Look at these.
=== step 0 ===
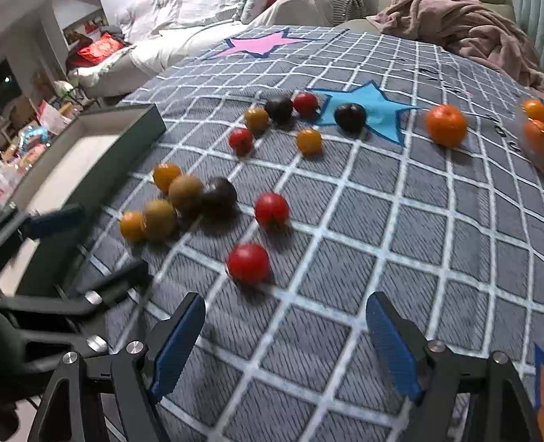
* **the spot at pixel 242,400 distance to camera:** 9.7 cm.
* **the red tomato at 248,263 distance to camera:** 12.3 cm.
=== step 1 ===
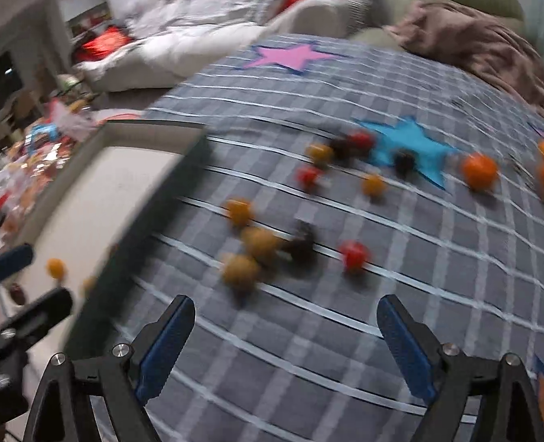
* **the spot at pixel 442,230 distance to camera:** 17.2 cm.
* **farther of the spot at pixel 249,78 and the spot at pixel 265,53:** The spot at pixel 265,53.
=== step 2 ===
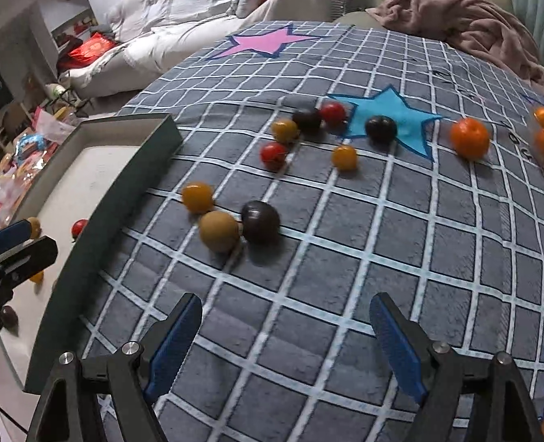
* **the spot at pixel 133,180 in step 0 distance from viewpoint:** 20.5 cm.
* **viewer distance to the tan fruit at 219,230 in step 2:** 14.8 cm.
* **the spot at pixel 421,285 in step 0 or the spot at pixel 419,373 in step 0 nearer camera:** The spot at pixel 419,373 in step 0.
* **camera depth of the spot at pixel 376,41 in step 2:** 34.5 cm.
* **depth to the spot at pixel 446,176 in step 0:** 15.5 cm.
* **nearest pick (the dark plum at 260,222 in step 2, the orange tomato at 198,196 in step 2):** The dark plum.
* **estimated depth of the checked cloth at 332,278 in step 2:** 14.0 cm.
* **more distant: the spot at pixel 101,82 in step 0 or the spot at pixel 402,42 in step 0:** The spot at pixel 101,82 in step 0.
